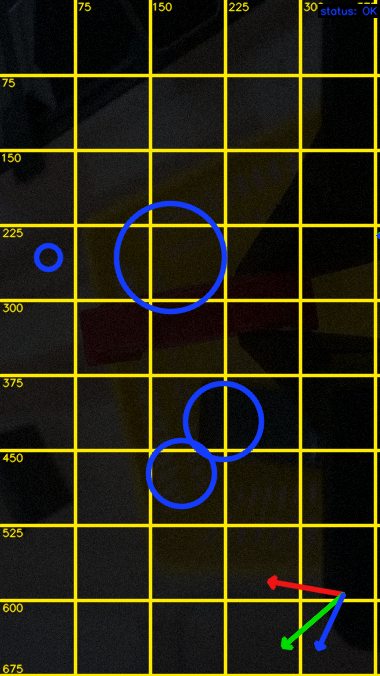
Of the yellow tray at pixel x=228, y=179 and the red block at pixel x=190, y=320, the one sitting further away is the yellow tray.
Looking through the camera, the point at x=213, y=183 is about 6 inches away.
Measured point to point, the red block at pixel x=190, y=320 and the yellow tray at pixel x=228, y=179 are 3 inches apart.
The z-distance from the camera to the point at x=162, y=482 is 6 inches.
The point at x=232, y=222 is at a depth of 7 inches.
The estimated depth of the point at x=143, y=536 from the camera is 8 inches.
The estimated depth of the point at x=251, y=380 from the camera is 7 inches.
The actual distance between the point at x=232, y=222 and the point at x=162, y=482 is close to 5 inches.
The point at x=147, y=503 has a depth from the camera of 6 inches.
